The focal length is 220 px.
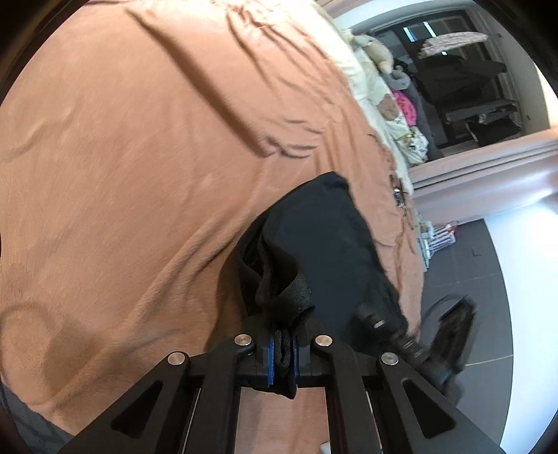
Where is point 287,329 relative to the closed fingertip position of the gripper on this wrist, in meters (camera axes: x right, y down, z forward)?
(0.003, 0.005, -0.041)

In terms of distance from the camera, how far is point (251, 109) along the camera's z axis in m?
0.209

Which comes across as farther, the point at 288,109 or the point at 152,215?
the point at 288,109

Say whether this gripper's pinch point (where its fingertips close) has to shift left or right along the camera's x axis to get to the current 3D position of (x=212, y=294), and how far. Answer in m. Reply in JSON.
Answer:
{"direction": "left", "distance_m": 0.043}

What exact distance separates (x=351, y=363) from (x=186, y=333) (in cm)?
9.3

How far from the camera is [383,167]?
0.604 metres

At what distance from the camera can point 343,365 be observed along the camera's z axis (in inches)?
2.43

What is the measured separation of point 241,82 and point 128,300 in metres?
0.259

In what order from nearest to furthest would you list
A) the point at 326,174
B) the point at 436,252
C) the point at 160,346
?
1. the point at 160,346
2. the point at 326,174
3. the point at 436,252

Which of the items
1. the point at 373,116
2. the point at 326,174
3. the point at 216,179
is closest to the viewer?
the point at 216,179

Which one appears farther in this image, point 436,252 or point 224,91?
point 436,252

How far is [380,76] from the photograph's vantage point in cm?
105.7

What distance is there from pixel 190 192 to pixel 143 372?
119 millimetres

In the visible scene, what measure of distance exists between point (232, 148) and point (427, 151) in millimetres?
1857

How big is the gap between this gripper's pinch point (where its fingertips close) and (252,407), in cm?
9.9

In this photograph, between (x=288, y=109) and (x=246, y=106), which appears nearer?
(x=246, y=106)

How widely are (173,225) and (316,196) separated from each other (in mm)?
171

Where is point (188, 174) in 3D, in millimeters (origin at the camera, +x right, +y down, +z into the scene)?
(-66, -48, 139)

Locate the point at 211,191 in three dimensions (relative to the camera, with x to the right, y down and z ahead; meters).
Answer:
(-0.051, -0.036, 0.151)

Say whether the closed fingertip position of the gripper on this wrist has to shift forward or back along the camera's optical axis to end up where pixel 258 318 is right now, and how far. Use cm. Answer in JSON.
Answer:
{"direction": "back", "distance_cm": 4.0}

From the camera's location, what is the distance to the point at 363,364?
0.065m

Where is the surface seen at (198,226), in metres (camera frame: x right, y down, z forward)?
(-0.054, -0.010, 0.136)

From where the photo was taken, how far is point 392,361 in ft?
0.198

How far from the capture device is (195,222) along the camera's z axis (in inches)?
5.30

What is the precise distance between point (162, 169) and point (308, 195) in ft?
0.525

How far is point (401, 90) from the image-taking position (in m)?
1.143

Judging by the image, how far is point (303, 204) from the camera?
0.228 meters
